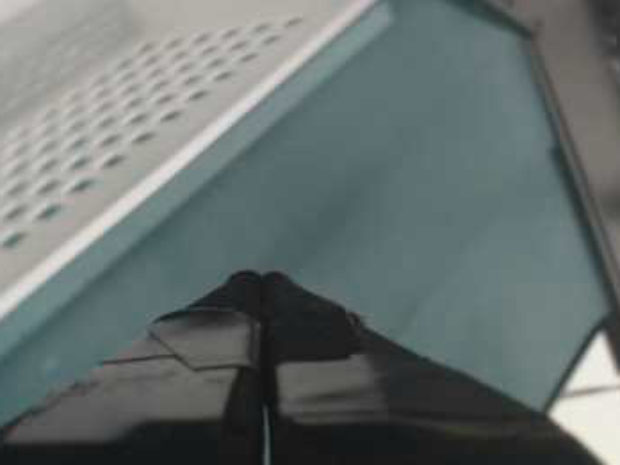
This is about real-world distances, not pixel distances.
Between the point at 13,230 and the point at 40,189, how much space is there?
0.030 metres

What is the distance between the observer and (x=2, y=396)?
431 mm

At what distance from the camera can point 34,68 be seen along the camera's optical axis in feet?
1.498

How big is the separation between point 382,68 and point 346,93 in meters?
0.030

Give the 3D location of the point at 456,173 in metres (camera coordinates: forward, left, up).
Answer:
(0.634, -0.082, 0.033)

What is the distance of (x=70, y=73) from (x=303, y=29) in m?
0.108

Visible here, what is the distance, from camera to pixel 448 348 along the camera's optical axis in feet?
2.048

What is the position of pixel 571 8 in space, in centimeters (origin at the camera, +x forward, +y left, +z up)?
(72.6, -16.6, 14.3)

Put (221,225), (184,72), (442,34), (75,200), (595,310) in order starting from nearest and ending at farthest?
(75,200)
(184,72)
(221,225)
(442,34)
(595,310)

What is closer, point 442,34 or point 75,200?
point 75,200

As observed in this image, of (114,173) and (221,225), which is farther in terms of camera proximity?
(221,225)

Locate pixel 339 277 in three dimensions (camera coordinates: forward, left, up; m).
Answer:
(0.567, -0.015, -0.022)

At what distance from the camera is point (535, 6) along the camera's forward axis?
2.216ft

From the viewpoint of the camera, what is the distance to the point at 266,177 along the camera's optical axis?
0.543 metres

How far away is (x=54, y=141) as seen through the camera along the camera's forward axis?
1.328 ft

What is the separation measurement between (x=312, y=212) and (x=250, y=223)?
3.7 centimetres

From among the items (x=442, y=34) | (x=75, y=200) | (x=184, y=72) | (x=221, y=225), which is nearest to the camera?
(x=75, y=200)

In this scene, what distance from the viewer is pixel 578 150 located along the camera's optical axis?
719 millimetres

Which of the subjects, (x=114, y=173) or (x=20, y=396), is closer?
(x=114, y=173)

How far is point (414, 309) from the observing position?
1.974 feet

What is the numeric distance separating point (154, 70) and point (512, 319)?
312mm

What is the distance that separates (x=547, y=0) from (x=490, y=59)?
0.060 metres

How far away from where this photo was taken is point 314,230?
0.559 metres
